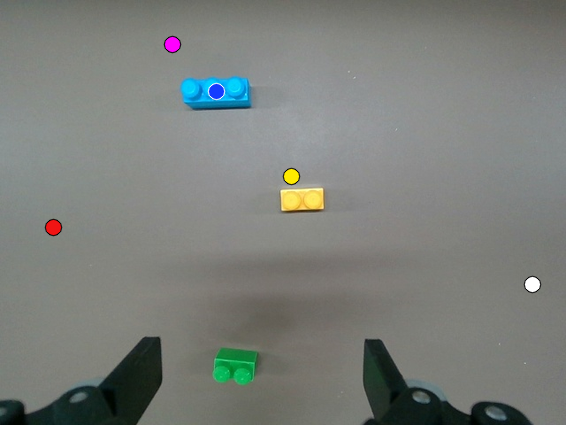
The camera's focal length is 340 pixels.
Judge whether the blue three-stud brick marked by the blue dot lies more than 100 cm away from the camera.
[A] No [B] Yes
A

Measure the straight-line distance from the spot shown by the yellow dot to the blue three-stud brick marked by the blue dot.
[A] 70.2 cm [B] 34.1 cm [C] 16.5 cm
C

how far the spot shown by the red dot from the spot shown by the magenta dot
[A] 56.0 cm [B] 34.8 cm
B

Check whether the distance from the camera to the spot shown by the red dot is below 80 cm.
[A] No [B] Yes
B

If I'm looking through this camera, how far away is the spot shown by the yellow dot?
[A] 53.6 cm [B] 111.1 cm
A

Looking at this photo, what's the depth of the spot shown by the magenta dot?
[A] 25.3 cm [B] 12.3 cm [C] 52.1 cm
C

